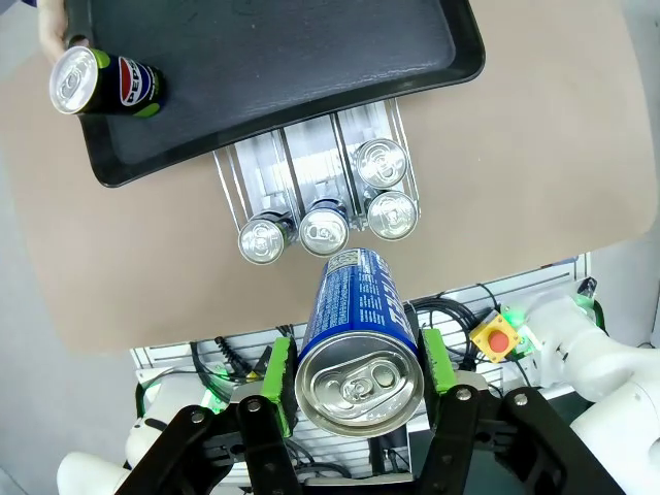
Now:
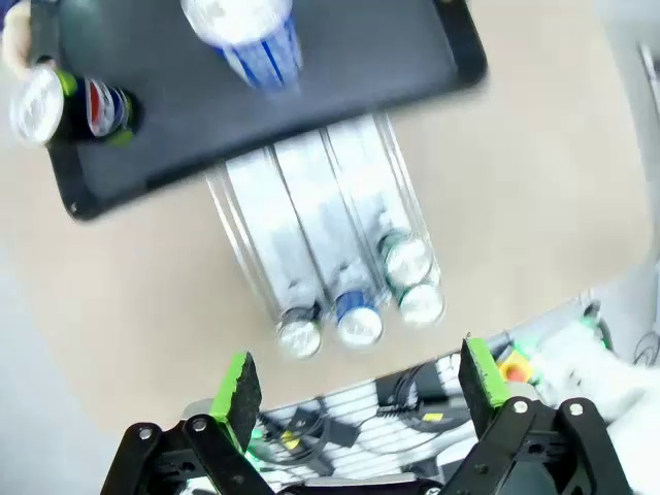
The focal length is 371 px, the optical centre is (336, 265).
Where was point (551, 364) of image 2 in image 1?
[538, 335]
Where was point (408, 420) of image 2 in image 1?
hidden
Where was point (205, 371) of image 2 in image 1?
[172, 285]
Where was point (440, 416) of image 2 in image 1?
hidden
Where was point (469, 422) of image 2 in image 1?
hidden
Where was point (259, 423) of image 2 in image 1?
[226, 360]
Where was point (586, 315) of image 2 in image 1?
[580, 292]
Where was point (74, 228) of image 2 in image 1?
[69, 131]
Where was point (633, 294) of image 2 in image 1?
[634, 299]
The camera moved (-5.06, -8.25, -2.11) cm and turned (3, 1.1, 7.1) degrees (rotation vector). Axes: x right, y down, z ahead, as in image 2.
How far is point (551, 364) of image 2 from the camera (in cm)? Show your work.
Same point in image 1: (538, 335)
Lens distortion: too large to triangulate
Depth ≈ 67.4 cm
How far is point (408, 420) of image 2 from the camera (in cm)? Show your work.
Same point in image 1: hidden, so can't triangulate
Depth ≈ 75.9 cm
